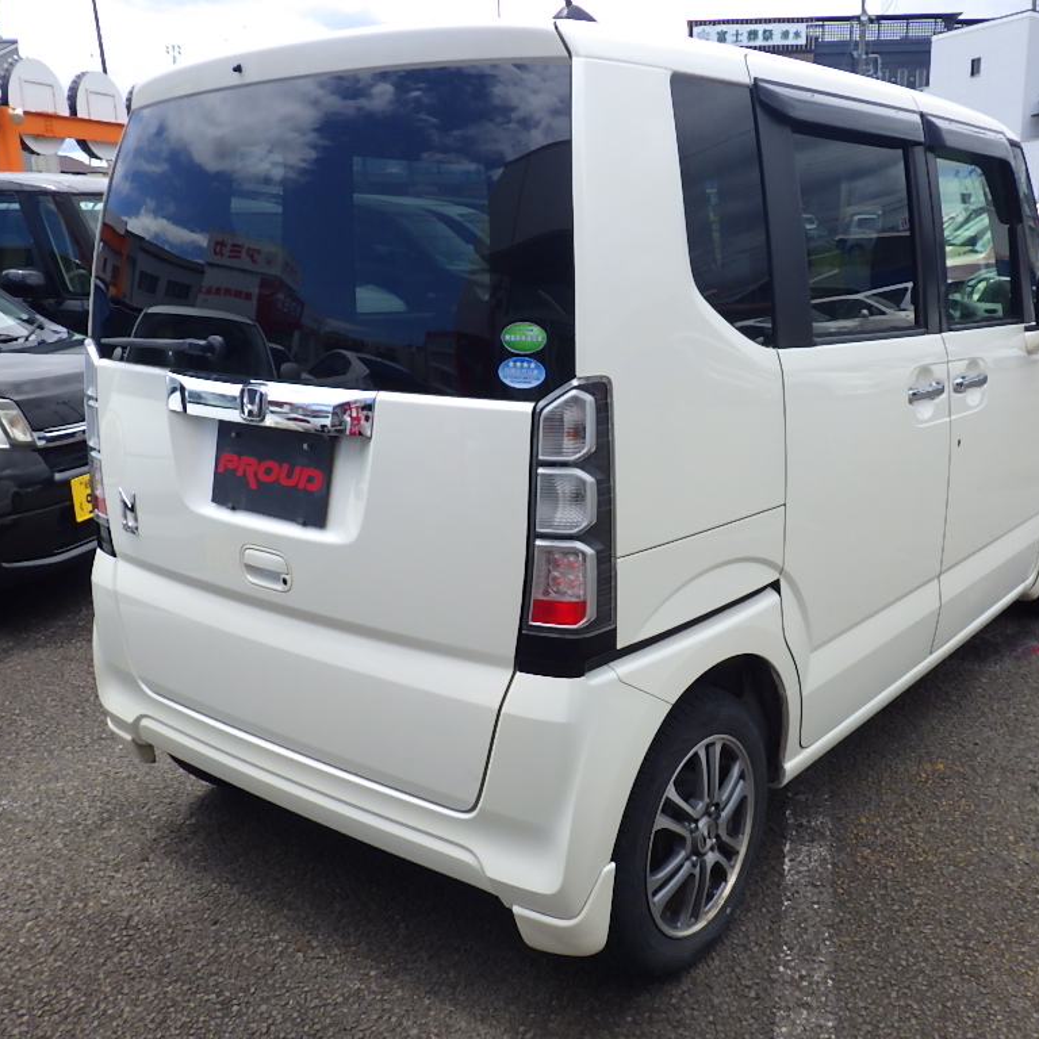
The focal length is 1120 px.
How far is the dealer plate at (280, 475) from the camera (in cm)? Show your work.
Opposite edges: (213, 467), (330, 483)
Actual span ≈ 21.7 cm
Span in pixels = √((330 - 213)² + (483 - 467)²) = 118 px
Depth = focal length · actual span / span in pixels = 1120 · 21.7 / 118 = 206.0 cm
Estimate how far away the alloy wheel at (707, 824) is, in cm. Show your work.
Opposite edges: (725, 734), (674, 938)
Actual span ≈ 39.9 cm
Span in pixels = √((725 - 674)² + (938 - 734)²) = 210 px
Depth = focal length · actual span / span in pixels = 1120 · 39.9 / 210 = 212.8 cm
